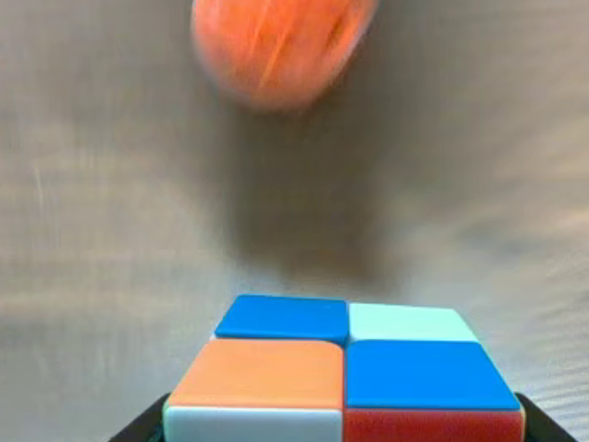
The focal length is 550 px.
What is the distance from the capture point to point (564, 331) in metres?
0.18

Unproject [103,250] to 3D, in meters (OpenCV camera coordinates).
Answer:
(-0.063, 0.010, 0.189)

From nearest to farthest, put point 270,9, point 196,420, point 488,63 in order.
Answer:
point 196,420 → point 270,9 → point 488,63

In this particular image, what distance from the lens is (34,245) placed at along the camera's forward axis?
0.625ft

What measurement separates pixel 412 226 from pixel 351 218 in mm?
21

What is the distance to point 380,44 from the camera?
7.15 inches

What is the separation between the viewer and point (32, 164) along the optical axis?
19.0cm

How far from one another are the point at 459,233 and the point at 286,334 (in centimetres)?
10.5

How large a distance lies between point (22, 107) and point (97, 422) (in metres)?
0.11

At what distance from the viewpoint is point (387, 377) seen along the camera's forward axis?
3.12 inches

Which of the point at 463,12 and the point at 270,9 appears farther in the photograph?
the point at 463,12

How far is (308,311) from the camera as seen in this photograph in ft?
0.35

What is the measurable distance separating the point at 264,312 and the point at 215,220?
0.09m

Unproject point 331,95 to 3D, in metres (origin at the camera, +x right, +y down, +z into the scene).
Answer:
(0.013, -0.042, 0.183)

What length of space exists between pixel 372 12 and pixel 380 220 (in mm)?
69

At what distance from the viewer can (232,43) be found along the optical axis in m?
0.16

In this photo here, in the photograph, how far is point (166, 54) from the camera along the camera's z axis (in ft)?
0.61

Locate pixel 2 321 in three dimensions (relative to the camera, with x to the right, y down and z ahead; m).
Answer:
(-0.098, 0.034, 0.192)

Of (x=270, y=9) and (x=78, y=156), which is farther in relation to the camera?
(x=78, y=156)

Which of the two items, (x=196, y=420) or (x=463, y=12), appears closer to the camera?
(x=196, y=420)

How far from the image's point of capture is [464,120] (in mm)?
180

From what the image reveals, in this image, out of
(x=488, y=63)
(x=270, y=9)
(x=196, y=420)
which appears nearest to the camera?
(x=196, y=420)
